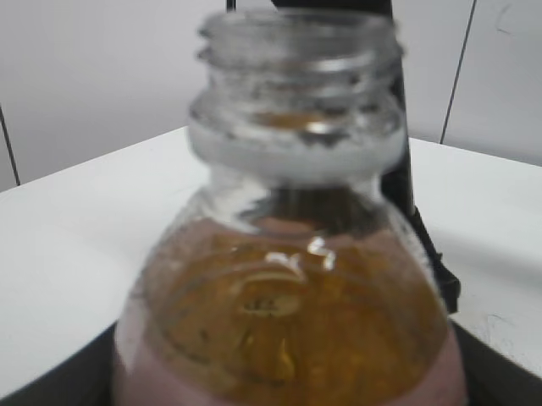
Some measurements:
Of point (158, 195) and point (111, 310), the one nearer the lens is point (111, 310).
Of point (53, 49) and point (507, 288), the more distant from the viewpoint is point (53, 49).
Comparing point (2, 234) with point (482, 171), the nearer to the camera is point (2, 234).
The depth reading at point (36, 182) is 43.5 cm.
